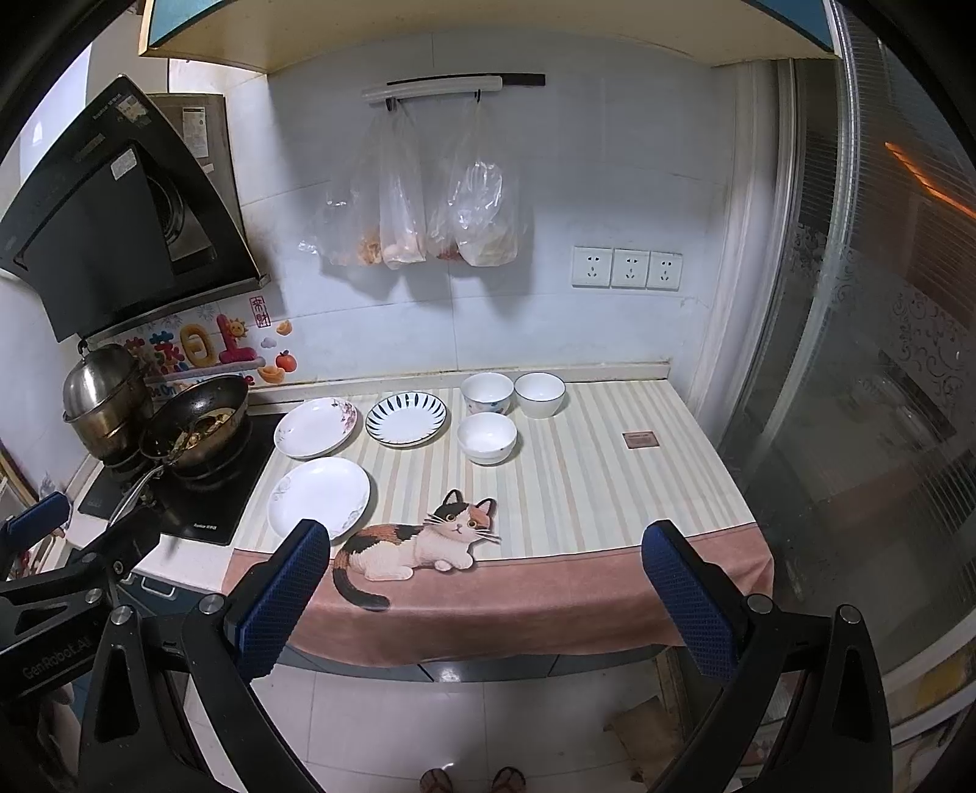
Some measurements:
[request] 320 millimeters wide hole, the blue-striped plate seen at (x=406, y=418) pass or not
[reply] yes
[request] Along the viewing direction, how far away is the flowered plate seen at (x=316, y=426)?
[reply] Around 819 millimeters.
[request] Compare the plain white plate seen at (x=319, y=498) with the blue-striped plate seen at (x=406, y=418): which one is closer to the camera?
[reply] It looks like the plain white plate is nearer.
